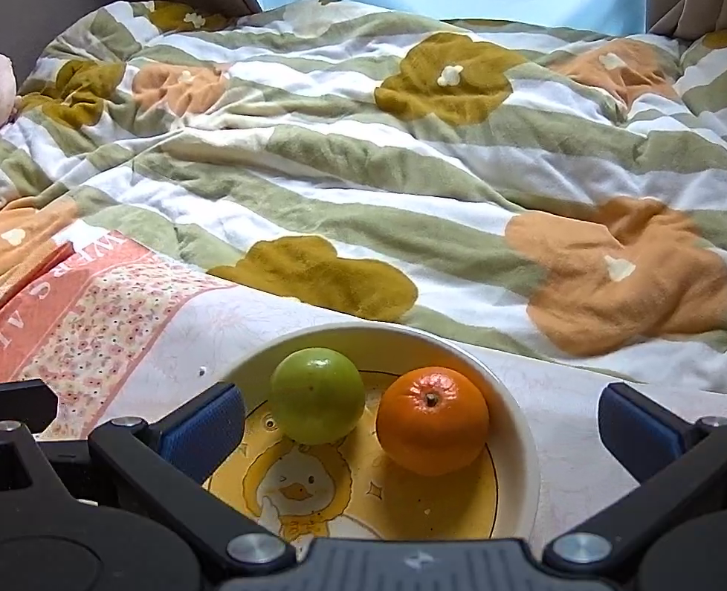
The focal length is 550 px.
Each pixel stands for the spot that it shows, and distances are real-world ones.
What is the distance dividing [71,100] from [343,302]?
2.830 ft

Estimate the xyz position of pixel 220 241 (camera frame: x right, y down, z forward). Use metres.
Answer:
(-0.205, -0.075, 0.775)

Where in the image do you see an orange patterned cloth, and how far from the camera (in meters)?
[60,313], 0.440 meters

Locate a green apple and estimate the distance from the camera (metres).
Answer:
(318, 406), 0.289 metres

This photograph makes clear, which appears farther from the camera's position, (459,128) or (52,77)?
(52,77)

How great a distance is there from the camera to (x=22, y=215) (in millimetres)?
892

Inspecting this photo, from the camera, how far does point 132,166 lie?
3.171 ft

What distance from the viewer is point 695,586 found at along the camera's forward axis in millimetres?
46

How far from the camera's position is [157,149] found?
0.964m

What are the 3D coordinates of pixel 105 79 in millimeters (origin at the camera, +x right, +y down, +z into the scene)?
(-581, -462, 1069)

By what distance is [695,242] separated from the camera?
58.0 centimetres

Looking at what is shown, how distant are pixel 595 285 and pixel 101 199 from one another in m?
0.827

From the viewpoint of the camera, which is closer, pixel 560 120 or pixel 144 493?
pixel 144 493

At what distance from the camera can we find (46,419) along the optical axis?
0.160 metres

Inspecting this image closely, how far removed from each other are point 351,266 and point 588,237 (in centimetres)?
29.3

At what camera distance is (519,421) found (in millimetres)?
272

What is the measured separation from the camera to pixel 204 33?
1.299 metres

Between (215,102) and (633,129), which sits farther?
(215,102)

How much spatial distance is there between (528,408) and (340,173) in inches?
22.58
